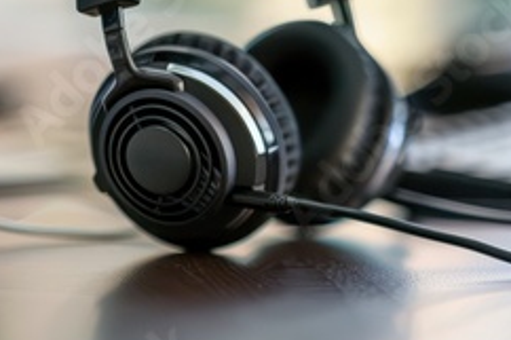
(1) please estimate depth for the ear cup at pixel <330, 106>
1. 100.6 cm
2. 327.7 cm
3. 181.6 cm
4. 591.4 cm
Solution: 1
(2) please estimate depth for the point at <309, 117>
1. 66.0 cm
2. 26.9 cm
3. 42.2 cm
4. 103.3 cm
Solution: 4
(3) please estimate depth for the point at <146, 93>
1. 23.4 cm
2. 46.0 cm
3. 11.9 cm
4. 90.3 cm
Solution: 4
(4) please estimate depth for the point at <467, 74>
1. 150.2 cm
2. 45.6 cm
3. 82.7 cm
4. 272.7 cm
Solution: 1
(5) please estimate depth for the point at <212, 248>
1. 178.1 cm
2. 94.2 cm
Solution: 2
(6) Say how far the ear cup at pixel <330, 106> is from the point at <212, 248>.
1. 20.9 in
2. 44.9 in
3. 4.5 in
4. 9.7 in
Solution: 3
